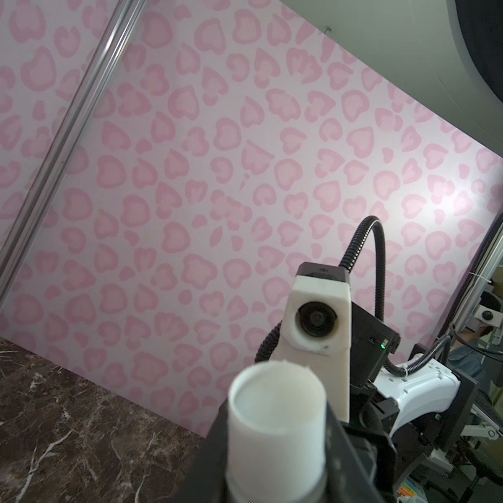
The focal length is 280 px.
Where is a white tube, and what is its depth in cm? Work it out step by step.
Position in the image: (277, 395)
Edge pixels: (227, 431), (324, 433)
Size in pixels = sqrt((324 - 227)^2 + (433 - 431)^2) = 97 px
Real size ≈ 2.3 cm
Depth = focal length * real size / size in pixels = 280 * 2.3 / 97 = 6.6 cm
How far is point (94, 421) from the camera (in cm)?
55.2
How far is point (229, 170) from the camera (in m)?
0.685
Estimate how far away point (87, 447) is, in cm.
50.2
